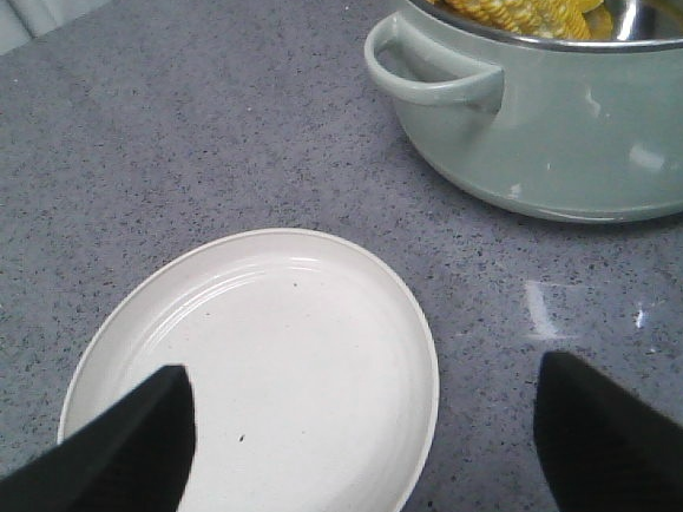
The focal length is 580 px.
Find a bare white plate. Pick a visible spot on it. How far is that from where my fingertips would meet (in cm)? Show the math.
Where the fingertips would meet: at (366, 395), depth ≈ 12.0 cm
Bare white plate: at (296, 299), depth ≈ 34.3 cm
Forward = object depth - fingertip depth = 34.3 - 12.0 = 22.3 cm
Right of the fingertips ≈ -4.0 cm
Down from the fingertips ≈ -0.1 cm
Total distance = sqrt(forward^2 + right^2 + down^2) = sqrt(22.3^2 + (-4.0)^2 + (-0.1)^2) = 22.7 cm
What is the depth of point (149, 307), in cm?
34.3
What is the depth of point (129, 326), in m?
0.336
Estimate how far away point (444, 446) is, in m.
0.288
